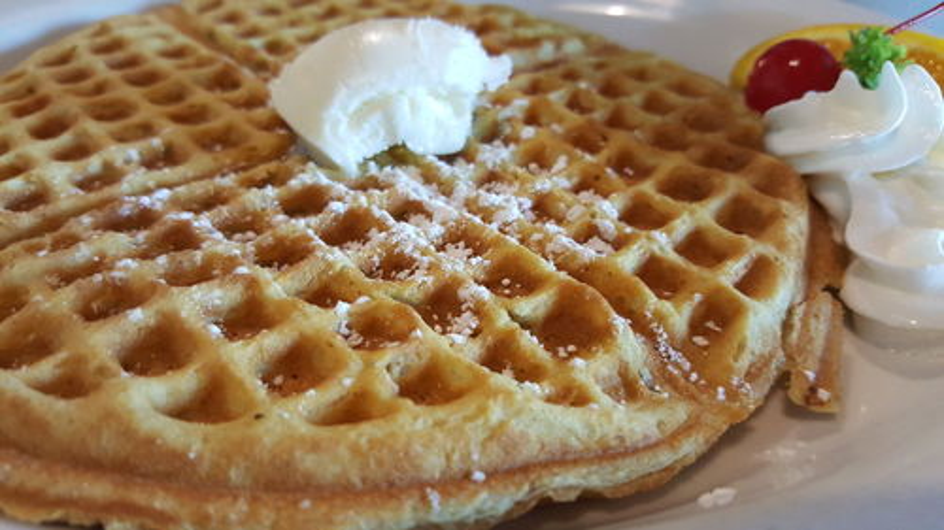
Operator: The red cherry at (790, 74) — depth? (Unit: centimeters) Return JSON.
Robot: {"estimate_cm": 31.3}
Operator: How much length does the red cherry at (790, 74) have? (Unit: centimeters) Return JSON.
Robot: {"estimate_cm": 2.1}
